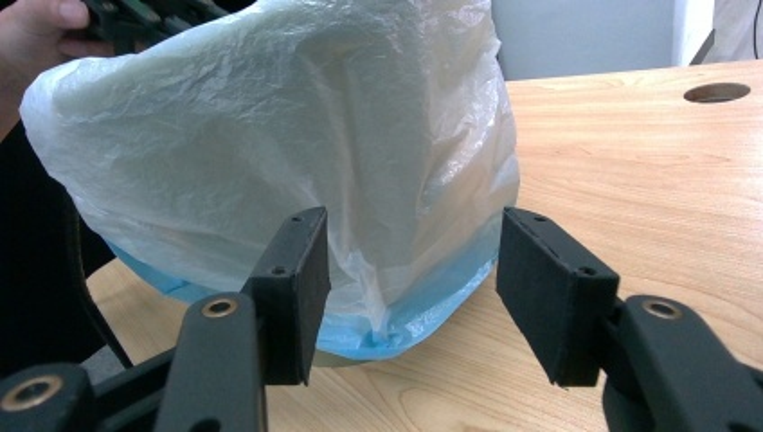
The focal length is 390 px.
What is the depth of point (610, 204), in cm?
30.0
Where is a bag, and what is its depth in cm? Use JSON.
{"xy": [315, 103], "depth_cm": 14.0}
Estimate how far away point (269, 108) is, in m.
0.136
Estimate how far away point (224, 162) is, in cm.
15.0
